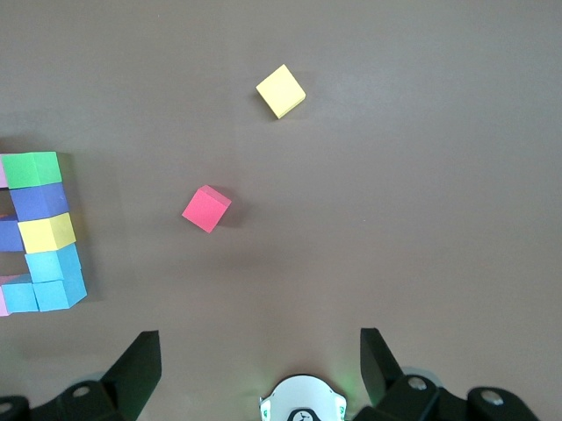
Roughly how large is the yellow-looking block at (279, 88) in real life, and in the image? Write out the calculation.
Actual size ≈ 6.5 cm
Opposite edges: (269, 75), (293, 107)
Size in the image = √((293 − 269)² + (107 − 75)²) = 40 px
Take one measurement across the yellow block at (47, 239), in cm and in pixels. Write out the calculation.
Actual size ≈ 5.9 cm
Opposite edges: (44, 219), (50, 250)
Size in the image = √((50 − 44)² + (250 − 219)²) = 32 px
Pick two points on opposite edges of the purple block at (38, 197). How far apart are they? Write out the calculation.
Actual size ≈ 6.1 cm
Opposite edges: (37, 186), (41, 219)
Size in the image = √((41 − 37)² + (219 − 186)²) = 33 px
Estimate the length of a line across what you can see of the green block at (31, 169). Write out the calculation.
Actual size ≈ 6.0 cm
Opposite edges: (29, 152), (33, 186)
Size in the image = √((33 − 29)² + (186 − 152)²) = 34 px
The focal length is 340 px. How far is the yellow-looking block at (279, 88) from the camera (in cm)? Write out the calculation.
Distance from the camera = focal length × actual size / size in the image = 340 × 6.5 / 40 = 55.2 cm
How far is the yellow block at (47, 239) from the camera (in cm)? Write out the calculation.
Distance from the camera = focal length × actual size / size in the image = 340 × 5.9 / 32 = 62.7 cm
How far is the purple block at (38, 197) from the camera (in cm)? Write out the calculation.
Distance from the camera = focal length × actual size / size in the image = 340 × 6.1 / 33 = 62.8 cm
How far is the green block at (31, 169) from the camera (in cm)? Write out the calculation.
Distance from the camera = focal length × actual size / size in the image = 340 × 6.0 / 34 = 60.0 cm
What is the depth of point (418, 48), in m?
0.61
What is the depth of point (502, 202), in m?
0.66
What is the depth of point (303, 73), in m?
0.62
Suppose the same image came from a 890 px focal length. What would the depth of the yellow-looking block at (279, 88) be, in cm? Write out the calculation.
Distance from the camera = focal length × actual size / size in the image = 890 × 6.5 / 40 = 144.6 cm
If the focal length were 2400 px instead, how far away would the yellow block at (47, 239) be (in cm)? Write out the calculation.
Distance from the camera = focal length × actual size / size in the image = 2400 × 5.9 / 32 = 442.5 cm
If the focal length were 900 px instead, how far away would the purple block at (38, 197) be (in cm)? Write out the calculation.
Distance from the camera = focal length × actual size / size in the image = 900 × 6.1 / 33 = 166.4 cm
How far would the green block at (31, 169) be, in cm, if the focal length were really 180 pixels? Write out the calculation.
Distance from the camera = focal length × actual size / size in the image = 180 × 6.0 / 34 = 31.8 cm
